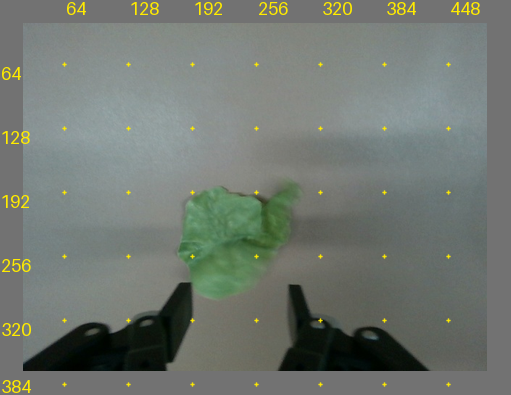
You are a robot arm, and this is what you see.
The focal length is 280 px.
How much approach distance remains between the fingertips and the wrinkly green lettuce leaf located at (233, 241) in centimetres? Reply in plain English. 13.7 centimeters along the approach axis.
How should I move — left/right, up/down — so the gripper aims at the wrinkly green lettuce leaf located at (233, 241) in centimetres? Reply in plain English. Adjust 1.5 centimeters to the left and 0.6 centimeters up.
